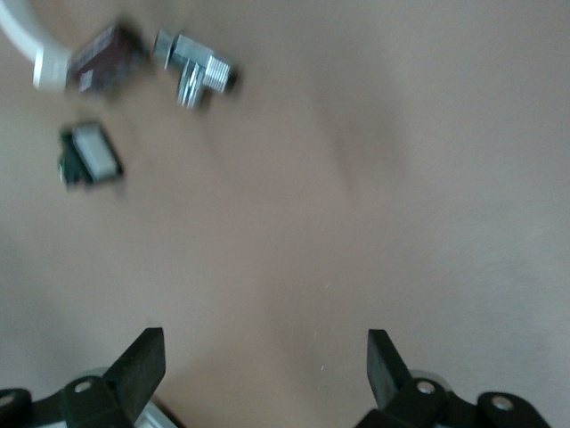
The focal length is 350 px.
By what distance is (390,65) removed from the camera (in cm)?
21.2

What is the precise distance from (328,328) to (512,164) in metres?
0.183

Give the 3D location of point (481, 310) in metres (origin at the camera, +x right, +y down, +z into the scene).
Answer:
(0.137, 0.066, 0.243)

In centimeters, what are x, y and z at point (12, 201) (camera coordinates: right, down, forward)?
(-30.4, -1.8, 37.7)

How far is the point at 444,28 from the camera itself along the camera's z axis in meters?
0.196

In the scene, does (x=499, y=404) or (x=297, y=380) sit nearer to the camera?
(x=499, y=404)

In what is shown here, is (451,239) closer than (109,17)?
Yes

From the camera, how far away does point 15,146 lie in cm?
34.7

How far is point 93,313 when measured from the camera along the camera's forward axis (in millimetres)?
395

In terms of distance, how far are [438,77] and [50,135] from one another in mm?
339

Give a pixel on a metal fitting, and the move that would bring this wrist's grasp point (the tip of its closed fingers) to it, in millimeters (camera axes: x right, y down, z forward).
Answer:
[192, 72], offset (-55, -163, 73)

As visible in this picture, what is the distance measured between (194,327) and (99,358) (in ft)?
0.556

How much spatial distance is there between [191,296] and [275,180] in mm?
152

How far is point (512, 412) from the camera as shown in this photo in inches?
3.65

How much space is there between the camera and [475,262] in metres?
0.233

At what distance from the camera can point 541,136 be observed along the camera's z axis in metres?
0.198

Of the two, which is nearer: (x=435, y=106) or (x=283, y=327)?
(x=435, y=106)

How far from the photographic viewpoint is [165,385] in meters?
0.396
